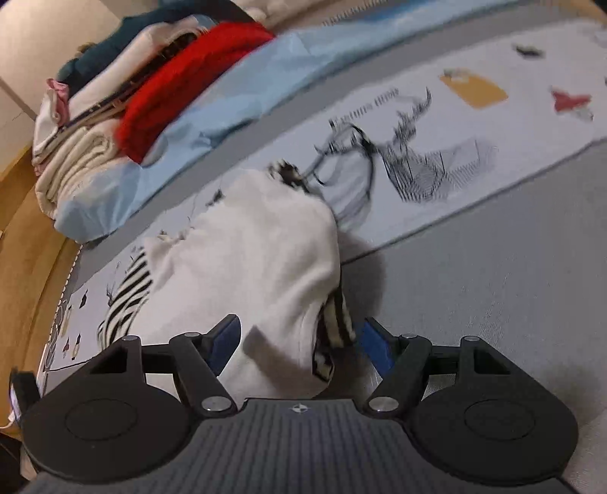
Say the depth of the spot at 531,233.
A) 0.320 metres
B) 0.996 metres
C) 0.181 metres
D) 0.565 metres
C
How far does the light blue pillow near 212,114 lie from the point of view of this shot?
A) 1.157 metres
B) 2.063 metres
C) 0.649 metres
C
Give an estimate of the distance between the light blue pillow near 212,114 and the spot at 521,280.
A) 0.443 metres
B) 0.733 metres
B
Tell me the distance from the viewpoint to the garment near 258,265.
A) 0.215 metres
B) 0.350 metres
A
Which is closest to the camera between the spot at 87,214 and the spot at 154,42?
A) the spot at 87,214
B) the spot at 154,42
B
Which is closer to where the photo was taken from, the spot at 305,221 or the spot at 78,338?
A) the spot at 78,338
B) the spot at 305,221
B
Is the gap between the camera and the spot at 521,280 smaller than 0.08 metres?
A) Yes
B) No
B
